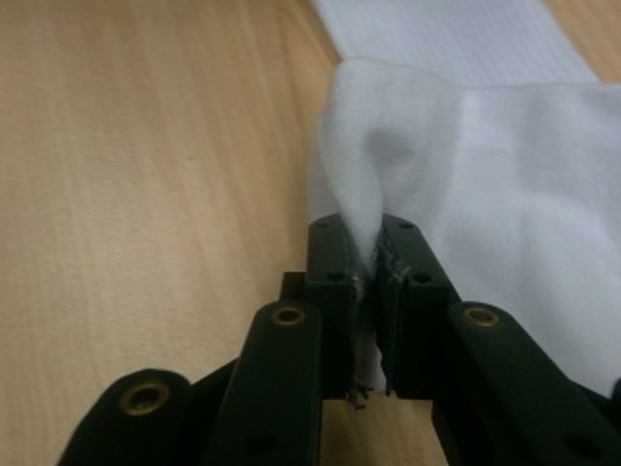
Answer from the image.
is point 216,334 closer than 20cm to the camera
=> Yes
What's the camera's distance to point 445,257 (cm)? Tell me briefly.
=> Depth: 9.8cm.
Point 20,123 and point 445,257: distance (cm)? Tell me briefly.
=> approx 12.6cm
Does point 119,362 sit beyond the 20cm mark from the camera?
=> No
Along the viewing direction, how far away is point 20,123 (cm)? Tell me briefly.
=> Close to 12.5cm.
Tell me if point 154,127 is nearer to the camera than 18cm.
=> Yes
